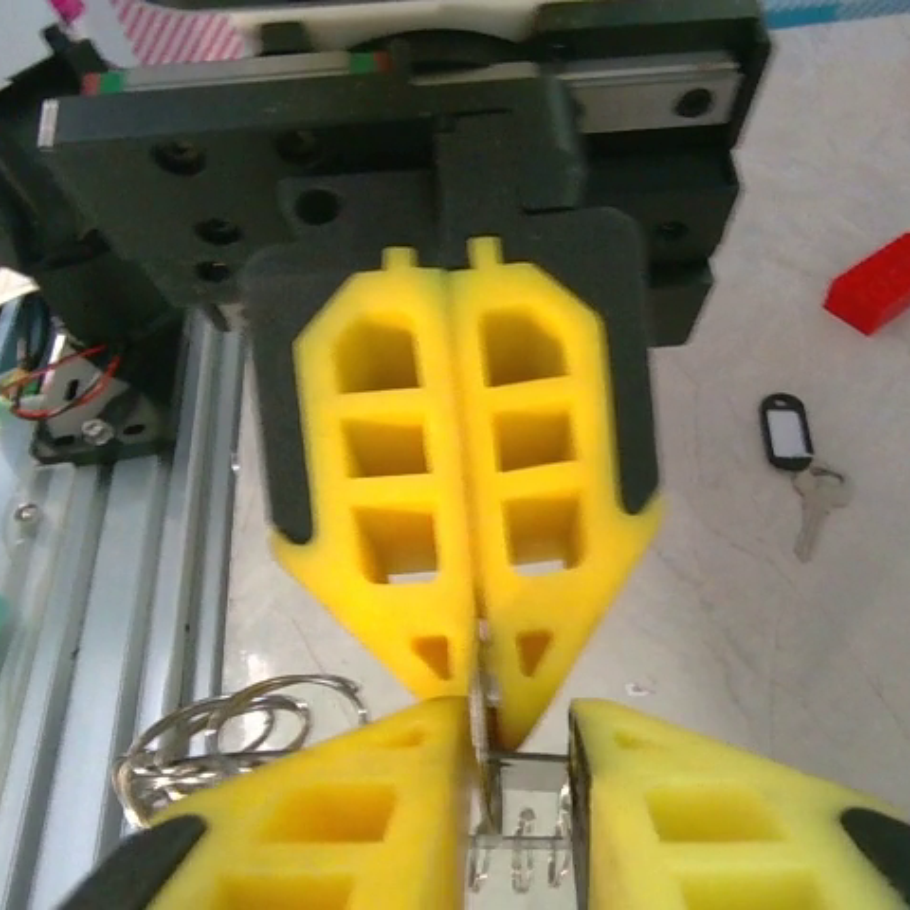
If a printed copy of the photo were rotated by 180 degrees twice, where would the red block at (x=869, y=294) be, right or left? Right
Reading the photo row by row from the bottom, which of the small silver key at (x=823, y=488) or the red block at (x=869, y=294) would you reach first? The small silver key
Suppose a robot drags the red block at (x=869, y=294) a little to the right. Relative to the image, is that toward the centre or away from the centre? Away from the centre
